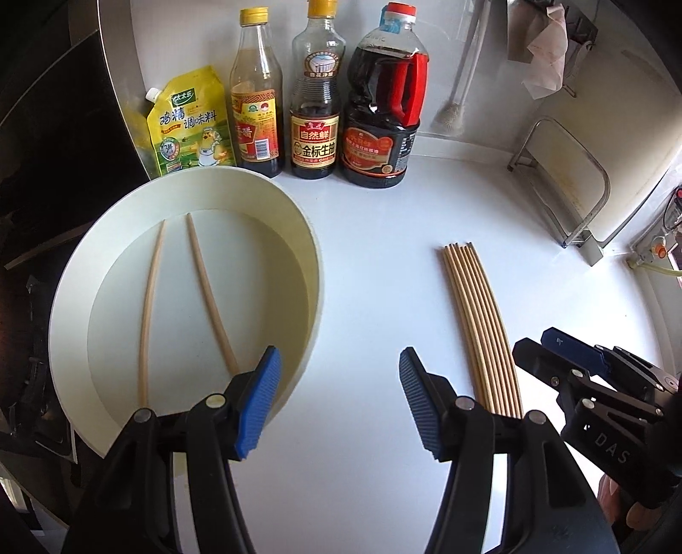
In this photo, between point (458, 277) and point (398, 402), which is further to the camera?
point (458, 277)

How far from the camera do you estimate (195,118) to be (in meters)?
0.272

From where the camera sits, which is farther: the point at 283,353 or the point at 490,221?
the point at 490,221

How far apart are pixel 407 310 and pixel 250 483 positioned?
228mm

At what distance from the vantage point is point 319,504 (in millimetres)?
164

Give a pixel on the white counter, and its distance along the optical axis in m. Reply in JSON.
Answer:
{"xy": [384, 239], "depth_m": 0.307}

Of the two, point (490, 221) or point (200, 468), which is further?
point (490, 221)

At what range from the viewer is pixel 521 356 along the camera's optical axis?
4.96 inches

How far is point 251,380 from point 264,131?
30.0cm

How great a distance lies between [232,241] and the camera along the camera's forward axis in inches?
10.16

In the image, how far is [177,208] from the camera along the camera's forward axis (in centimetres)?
26.2

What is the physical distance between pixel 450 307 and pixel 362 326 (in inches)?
4.03

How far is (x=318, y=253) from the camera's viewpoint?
7.37 inches

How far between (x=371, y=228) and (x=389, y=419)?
21.7cm

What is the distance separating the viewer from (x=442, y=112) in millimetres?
350

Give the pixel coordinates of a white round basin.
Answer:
[307,273]

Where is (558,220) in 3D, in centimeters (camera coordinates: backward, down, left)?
(-34.8, -12.0, -40.5)

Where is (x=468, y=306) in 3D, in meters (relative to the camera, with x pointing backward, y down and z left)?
(-0.261, 0.023, -0.140)

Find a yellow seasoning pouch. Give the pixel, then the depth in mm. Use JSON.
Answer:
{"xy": [192, 124], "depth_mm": 277}

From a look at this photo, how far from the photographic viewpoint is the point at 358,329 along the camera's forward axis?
24.9 cm
